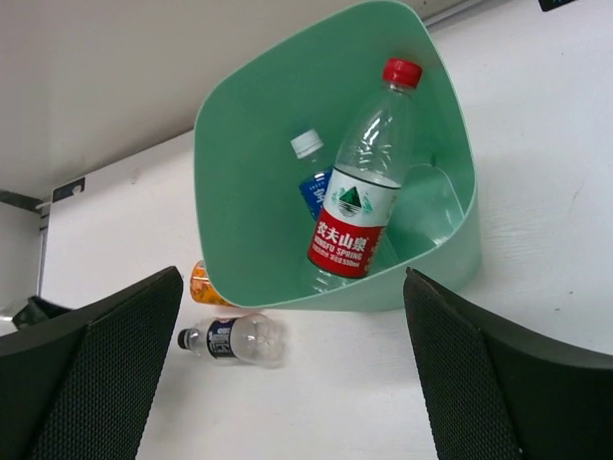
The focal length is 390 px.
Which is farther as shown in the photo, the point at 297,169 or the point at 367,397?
the point at 367,397

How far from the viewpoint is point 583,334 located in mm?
388

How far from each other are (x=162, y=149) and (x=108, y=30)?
0.841 ft

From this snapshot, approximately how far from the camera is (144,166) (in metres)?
0.763

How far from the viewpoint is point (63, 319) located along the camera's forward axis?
9.3 cm

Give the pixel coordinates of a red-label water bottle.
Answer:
(355,213)

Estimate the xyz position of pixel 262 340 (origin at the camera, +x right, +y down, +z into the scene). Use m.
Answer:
(-0.059, 0.147, 0.521)

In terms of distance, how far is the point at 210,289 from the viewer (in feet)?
1.746

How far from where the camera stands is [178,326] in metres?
0.626

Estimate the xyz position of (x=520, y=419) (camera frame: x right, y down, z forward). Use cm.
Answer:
(3.7, 3.3, 6.7)

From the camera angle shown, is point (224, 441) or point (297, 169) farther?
point (224, 441)

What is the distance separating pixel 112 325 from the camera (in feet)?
0.322

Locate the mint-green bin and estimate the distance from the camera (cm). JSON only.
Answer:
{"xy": [258, 168], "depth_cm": 39.0}

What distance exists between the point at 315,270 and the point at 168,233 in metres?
0.411

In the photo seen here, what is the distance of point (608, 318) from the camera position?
382mm

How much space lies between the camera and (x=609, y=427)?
0.171ft

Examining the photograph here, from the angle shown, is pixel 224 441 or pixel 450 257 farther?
pixel 224 441

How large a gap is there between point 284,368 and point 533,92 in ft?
1.553

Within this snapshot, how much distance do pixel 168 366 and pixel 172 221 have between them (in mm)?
245
